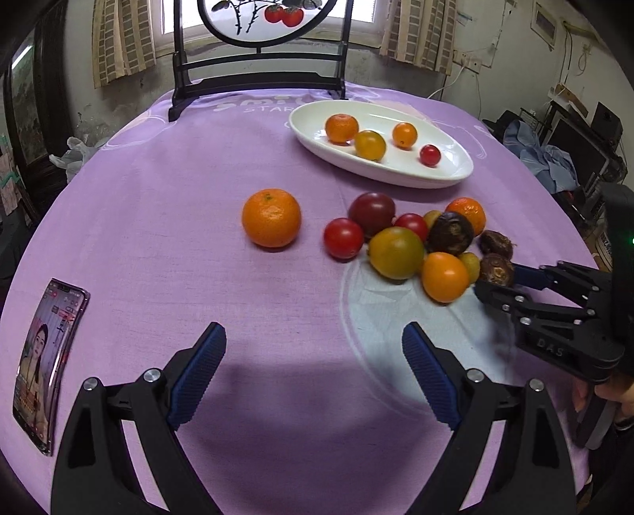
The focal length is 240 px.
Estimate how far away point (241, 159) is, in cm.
26.1
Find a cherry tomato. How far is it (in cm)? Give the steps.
Location: (342, 235)
Edges: (343, 218), (343, 259)
Size in pixels = 259 − 218 = 41 px
Physical size ≈ 3.0 cm
Depth = focal length × physical size / size in pixels = 240 × 3.0 / 41 = 17.6 cm
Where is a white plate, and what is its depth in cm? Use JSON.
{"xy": [454, 161], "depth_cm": 28.8}
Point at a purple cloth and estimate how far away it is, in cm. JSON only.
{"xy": [300, 424], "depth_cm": 11.4}
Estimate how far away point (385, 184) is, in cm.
25.1
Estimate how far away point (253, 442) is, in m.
0.104
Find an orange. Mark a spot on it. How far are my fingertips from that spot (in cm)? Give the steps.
Where the fingertips would meet: pixel (313, 324), depth ≈ 13.1 cm
Orange: pixel (272, 213), depth ≈ 16.6 cm
Ahead = object depth − fingertip depth = 16.6 − 13.1 = 3.5 cm
Right of the fingertips ≈ -2.8 cm
Down from the fingertips ≈ -6.8 cm
Straight-line distance = √(ahead² + right² + down²) = √(3.5² + (-2.8)² + (-6.8)²) = 8.1 cm
